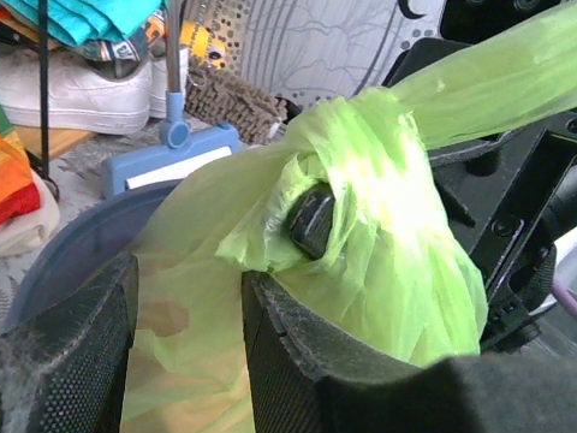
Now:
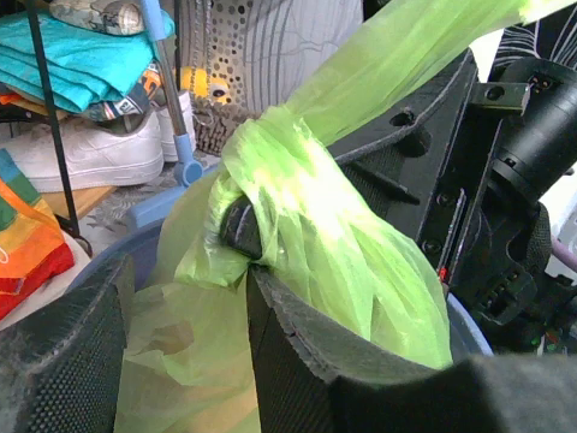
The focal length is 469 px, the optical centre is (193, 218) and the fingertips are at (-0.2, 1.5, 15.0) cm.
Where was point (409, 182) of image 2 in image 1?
[468, 202]
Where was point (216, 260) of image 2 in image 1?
[273, 250]
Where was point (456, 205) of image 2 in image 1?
[512, 236]
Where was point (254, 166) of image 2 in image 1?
[343, 154]
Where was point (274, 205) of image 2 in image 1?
[356, 205]
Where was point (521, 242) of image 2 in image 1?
[521, 275]
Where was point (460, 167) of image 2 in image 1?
[521, 196]
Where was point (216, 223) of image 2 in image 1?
[285, 209]
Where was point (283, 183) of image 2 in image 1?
[371, 182]
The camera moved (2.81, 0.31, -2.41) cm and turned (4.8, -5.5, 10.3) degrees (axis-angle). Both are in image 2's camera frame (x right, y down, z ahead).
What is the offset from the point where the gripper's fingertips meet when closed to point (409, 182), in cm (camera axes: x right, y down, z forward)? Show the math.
In image 1: (468, 202)
Lens distortion: small
Corrected for the turn = (468, 202) rotated by (-4.8, 5.5, -10.3) degrees = (527, 185)
Shift in x = 527 − 409 = 118 px
Pixels from centre = 527 − 193 = 334 px
Depth = (focal length × move right − pixels from centre × move ahead) / shift = (469 × 2.81 − 334 × (-2.41)) / 118 = (1317.89 − (-804.94)) / 118 = 2122.83 / 118 = 18.0 cm
Right of the camera = (x − centre x) × depth / focal length = (409 − 193) × 18.0 / 469 = 8.3 cm
Down from the camera = (y − centre y) × depth / focal length = (182 − 218) × 18.0 / 469 = -1.4 cm
From the fingertips = (right, down, depth) − fingertips = (8.3, -1.4, 18.0) − (-0.2, 1.5, 15.0) = (8.5, -2.9, 3.0) cm
If I closed now, would that point be between the fingertips? no
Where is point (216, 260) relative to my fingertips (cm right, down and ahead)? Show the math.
In image 1: (273, 250)
Lens distortion: small
Corrected for the turn = (273, 250) rotated by (-4.8, 5.5, -10.3) degrees = (329, 271)
Shift in x = 329 − 216 = 113 px
Pixels from centre = 329 − 193 = 136 px
Depth = (focal length × move right − pixels from centre × move ahead) / shift = (469 × 2.81 − 136 × (-2.41)) / 113 = (1317.89 − (-327.76)) / 113 = 1645.65 / 113 = 14.6 cm
Right of the camera = (x − centre x) × depth / focal length = (216 − 193) × 14.6 / 469 = 0.7 cm
Down from the camera = (y − centre y) × depth / focal length = (260 − 218) × 14.6 / 469 = 1.3 cm
From the fingertips = (right, down, depth) − fingertips = (0.7, 1.3, 14.6) − (-0.2, 1.5, 15.0) = (0.9, -0.2, -0.4) cm
If I closed now, would that point be between the fingertips? yes
